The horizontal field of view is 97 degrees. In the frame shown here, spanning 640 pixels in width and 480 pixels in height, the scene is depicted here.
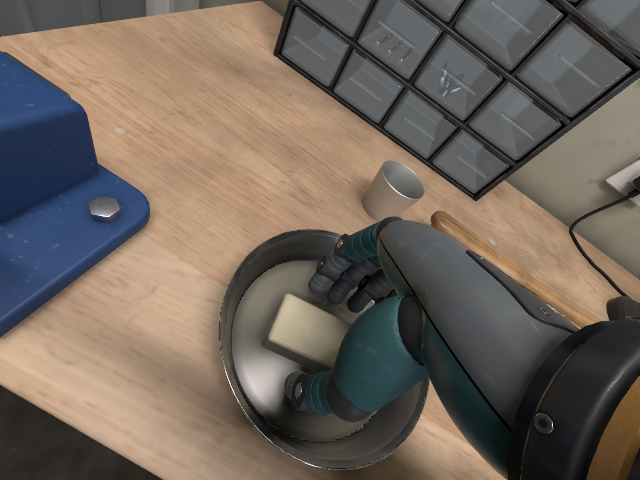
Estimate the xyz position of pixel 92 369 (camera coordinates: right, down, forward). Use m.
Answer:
(-0.124, 0.071, 0.154)

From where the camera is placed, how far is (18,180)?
15.2 cm

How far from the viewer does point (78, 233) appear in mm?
174

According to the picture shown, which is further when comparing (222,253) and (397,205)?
(397,205)

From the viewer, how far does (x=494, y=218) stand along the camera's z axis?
46.2cm

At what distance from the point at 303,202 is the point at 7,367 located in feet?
0.754

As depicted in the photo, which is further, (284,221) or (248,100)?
(248,100)

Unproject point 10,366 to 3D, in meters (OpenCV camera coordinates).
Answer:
(-0.155, 0.063, 0.142)

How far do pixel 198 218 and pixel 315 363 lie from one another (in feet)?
0.478

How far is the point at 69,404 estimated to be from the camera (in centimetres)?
14.3

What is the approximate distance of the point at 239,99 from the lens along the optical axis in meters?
0.340

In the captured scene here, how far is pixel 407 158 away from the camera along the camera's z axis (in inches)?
17.49

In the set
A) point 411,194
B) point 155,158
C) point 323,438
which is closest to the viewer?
point 323,438

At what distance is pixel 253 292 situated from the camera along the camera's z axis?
0.204m

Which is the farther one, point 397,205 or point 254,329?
point 397,205

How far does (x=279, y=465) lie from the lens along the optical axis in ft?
0.547

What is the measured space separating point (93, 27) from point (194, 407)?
38.7 cm

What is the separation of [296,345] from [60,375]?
12.4cm

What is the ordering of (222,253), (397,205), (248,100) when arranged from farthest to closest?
(248,100), (397,205), (222,253)

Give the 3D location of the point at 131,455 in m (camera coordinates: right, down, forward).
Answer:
(-0.096, 0.109, 0.143)

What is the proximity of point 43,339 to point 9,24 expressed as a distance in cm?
98.3

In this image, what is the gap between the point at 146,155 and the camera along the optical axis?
0.242 metres

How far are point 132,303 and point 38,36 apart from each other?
281 mm
